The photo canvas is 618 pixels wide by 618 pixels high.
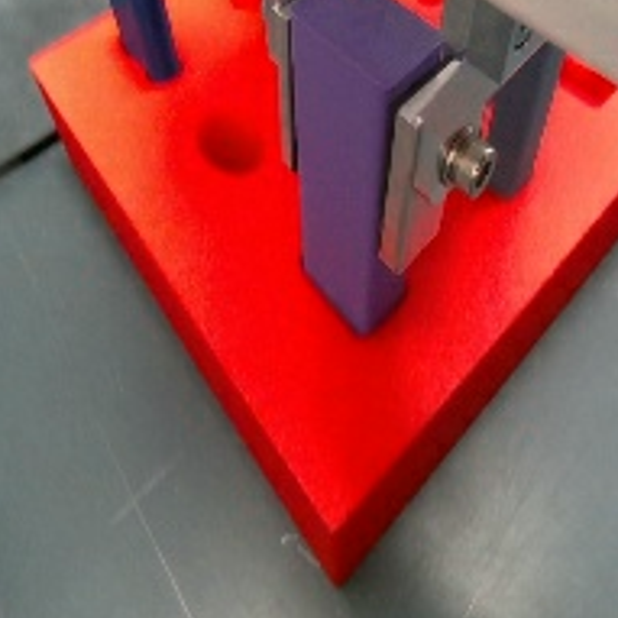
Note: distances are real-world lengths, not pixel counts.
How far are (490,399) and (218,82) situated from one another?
6.15 inches

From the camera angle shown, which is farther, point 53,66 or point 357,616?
point 53,66

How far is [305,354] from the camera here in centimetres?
16.4

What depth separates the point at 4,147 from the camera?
0.283 m

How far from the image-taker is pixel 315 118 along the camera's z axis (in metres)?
0.126

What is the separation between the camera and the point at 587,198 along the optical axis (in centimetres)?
18.7

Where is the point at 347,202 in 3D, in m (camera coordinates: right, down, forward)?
(0.010, -0.021, 0.132)

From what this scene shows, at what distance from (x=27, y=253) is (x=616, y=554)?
0.276 m

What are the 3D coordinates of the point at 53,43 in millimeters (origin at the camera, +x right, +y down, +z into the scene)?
(-148, -115, 292)

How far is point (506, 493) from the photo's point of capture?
18.7 cm

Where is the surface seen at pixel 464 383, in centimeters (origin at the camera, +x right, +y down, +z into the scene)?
(4.9, 1.8, 16.0)

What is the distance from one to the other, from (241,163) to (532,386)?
14.3cm

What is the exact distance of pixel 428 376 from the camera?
158 mm

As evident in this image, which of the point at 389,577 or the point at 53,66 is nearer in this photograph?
the point at 389,577

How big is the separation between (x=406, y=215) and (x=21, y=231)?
0.227m

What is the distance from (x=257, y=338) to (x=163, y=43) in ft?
0.378

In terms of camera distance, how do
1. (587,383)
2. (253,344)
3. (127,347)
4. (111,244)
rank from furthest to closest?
(111,244) > (127,347) > (587,383) > (253,344)

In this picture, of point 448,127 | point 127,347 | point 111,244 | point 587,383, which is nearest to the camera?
point 448,127

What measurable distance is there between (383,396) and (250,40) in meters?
0.153

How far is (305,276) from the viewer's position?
0.177 metres

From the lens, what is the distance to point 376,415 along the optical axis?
0.503 feet

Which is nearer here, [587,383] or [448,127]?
[448,127]

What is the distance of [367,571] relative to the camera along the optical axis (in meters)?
0.179
